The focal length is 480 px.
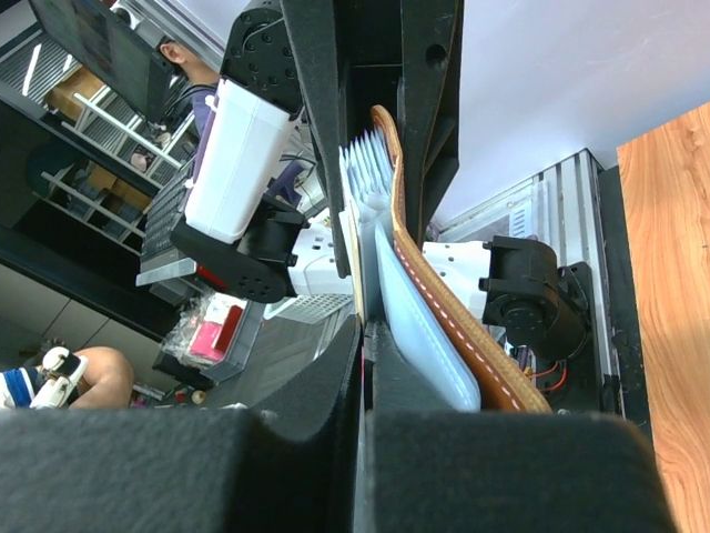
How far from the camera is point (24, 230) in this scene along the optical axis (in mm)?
3906

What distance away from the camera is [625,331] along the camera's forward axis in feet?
1.577

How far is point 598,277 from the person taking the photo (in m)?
0.531

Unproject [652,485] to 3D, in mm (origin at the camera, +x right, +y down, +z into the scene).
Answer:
(19, 14, 29)

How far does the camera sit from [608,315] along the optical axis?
19.76 inches

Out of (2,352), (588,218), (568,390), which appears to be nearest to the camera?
(568,390)

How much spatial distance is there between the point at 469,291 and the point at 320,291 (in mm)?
151

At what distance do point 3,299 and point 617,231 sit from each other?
14.058ft

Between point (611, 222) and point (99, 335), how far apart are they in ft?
13.453

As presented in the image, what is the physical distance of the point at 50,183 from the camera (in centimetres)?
421.7

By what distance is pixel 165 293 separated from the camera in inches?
171.64

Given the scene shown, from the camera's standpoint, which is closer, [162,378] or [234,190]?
[234,190]

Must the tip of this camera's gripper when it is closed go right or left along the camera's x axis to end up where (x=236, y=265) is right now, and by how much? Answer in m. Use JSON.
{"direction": "left", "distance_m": 0.115}

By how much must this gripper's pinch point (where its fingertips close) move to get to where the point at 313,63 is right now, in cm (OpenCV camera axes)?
(-2.0, -9.5, 3.1)

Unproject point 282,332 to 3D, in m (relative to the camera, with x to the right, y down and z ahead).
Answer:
(-0.486, 0.449, 3.291)

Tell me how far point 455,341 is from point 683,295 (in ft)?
1.485

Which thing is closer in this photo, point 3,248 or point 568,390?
point 568,390

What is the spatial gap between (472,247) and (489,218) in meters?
0.318

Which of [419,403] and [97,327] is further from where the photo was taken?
[97,327]

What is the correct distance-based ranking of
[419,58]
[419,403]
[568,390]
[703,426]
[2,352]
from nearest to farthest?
1. [419,403]
2. [419,58]
3. [703,426]
4. [568,390]
5. [2,352]

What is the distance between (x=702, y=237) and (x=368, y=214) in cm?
46.8

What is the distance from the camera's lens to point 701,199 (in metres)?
0.478

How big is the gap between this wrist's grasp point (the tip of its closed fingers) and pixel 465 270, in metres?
0.314

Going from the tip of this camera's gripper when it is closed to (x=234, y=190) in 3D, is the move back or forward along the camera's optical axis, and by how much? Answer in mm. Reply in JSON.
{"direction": "forward", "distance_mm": 254}

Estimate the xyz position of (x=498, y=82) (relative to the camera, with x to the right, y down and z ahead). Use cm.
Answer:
(19.3, -24.6, 62.4)

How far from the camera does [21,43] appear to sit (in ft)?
12.918

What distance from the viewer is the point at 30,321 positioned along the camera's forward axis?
12.401 ft
